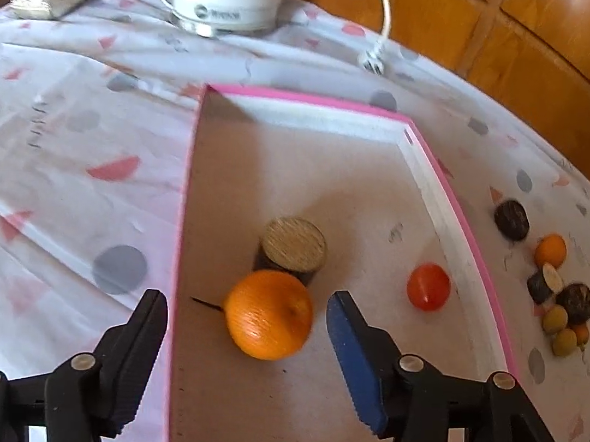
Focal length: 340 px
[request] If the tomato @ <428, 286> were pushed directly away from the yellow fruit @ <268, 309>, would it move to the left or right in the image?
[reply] right
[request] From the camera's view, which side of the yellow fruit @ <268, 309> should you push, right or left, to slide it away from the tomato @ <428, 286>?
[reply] right
